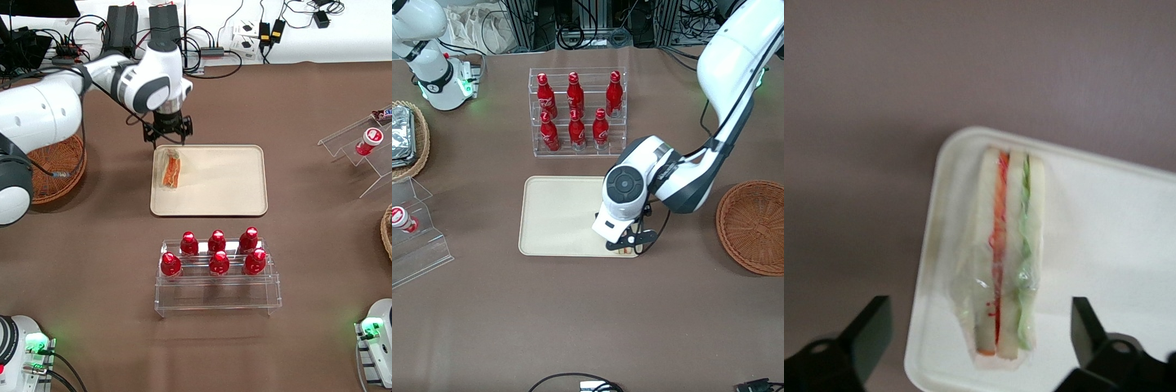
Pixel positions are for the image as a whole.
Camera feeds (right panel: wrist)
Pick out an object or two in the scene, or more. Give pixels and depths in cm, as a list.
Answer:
- sandwich (1005, 258): 20.6 cm
- cream tray (1153, 269): 26.4 cm

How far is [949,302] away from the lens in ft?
0.983

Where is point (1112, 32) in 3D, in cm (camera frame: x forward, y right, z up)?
(22.7, 9.8, 12.1)

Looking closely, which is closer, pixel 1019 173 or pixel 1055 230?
pixel 1019 173

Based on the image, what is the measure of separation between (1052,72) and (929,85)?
96 millimetres

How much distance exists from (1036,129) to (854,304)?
0.783 ft

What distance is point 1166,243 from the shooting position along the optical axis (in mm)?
257

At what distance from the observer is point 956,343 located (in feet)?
1.016

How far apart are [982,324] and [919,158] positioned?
14.4 cm

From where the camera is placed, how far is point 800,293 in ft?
1.057

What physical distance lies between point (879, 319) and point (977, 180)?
0.147 metres

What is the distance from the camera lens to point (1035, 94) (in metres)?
0.245

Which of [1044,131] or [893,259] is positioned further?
[893,259]

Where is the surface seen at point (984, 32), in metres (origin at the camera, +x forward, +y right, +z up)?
(0.240, 0.004, 0.124)

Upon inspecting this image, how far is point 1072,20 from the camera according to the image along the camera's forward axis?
22.9 cm

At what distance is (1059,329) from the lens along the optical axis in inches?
11.48

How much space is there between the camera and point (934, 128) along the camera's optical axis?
10.38 inches
